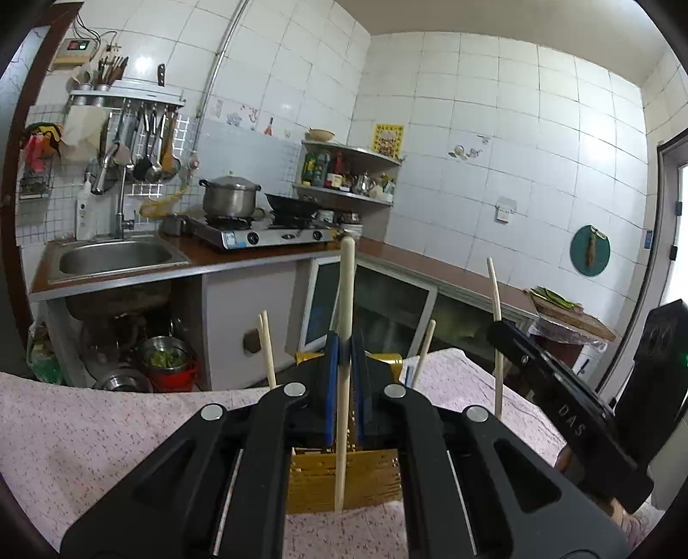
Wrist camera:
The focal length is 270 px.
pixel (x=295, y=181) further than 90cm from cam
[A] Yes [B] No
[A] Yes
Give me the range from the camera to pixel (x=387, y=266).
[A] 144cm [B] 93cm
[A] 144cm
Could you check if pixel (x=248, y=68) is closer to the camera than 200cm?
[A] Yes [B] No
[A] Yes
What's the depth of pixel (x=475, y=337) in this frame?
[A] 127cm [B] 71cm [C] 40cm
[A] 127cm
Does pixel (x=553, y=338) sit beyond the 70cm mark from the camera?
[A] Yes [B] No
[A] Yes
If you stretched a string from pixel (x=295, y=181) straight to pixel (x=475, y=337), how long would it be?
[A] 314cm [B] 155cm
[B] 155cm
